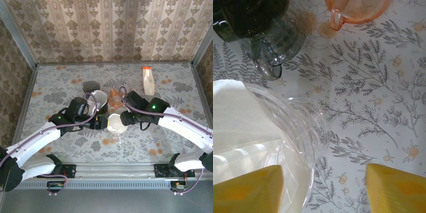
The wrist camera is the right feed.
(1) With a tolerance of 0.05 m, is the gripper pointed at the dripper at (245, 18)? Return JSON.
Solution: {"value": false}
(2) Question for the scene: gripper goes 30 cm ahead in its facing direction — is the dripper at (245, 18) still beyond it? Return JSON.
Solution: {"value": false}
